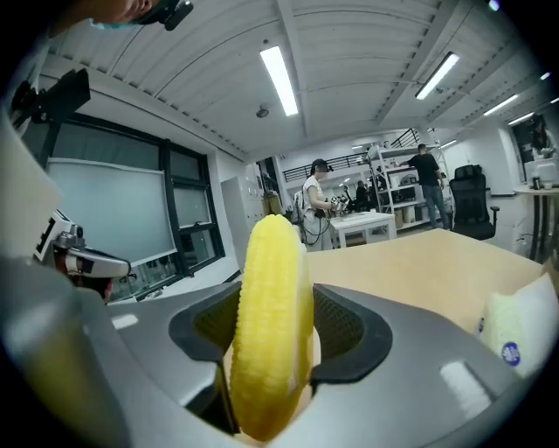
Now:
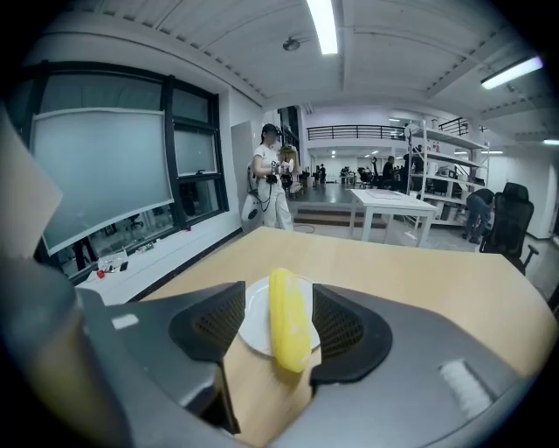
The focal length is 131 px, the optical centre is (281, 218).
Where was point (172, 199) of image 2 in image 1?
[175, 249]
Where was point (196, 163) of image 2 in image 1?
[193, 215]
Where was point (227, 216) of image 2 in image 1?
[225, 261]
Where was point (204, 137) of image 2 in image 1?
[198, 193]
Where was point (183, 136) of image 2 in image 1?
[181, 193]
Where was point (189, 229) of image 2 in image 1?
[192, 276]
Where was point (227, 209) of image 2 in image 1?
[224, 255]
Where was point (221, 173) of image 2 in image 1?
[215, 223]
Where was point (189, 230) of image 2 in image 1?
[192, 277]
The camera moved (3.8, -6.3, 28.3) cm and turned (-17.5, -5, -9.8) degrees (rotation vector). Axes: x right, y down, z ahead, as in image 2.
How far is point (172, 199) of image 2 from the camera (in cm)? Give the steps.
In image 1: (175, 249)
Lens distortion: too large to triangulate
Estimated depth ~ 141.2 cm
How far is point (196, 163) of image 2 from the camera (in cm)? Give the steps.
In image 1: (193, 215)
Lens distortion: too large to triangulate
Estimated depth ~ 172.6 cm
